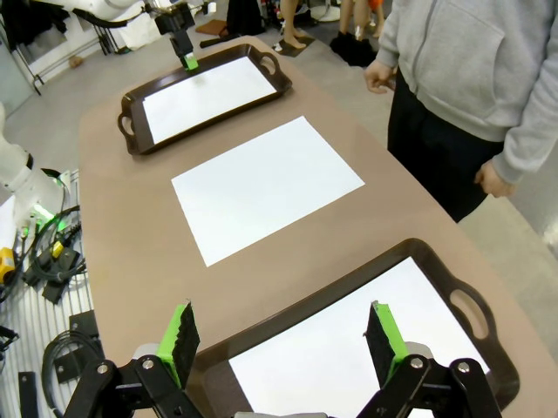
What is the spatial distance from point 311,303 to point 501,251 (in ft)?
4.463

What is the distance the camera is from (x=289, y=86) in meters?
0.645

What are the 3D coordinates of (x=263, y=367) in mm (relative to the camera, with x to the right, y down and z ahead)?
(-21, 197, 381)

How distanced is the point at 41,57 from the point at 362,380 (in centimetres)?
469.6

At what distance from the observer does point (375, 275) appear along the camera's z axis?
424 millimetres

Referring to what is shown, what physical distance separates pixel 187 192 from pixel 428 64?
1.736 feet

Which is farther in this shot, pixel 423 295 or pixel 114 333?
pixel 114 333

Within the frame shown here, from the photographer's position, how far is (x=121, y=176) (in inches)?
23.97

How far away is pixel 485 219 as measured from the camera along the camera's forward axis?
1367mm

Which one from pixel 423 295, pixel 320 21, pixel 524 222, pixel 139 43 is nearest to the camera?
pixel 423 295

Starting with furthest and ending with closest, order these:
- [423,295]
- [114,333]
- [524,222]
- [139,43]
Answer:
1. [139,43]
2. [524,222]
3. [114,333]
4. [423,295]

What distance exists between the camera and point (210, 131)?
0.638 meters

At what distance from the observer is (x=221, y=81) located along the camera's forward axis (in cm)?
72.8

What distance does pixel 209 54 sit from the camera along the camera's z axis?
832 millimetres

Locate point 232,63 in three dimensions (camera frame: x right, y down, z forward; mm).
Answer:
(-128, -423, 772)

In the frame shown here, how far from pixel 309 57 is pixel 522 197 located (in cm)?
186.4

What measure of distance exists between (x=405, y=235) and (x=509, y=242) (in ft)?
4.176

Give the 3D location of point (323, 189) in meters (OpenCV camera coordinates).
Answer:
(0.074, -0.050, 0.525)

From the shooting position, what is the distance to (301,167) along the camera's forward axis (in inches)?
21.83

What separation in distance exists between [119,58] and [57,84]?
1.018m

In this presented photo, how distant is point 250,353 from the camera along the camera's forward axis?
0.393m

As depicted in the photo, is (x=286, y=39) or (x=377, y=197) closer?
(x=377, y=197)

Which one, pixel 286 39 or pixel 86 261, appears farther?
pixel 286 39
